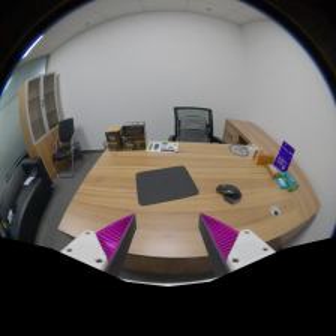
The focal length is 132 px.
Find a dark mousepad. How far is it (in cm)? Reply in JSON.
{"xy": [167, 185], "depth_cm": 58.3}
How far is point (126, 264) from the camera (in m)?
0.614
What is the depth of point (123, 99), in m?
1.717
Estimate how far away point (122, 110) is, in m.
1.820
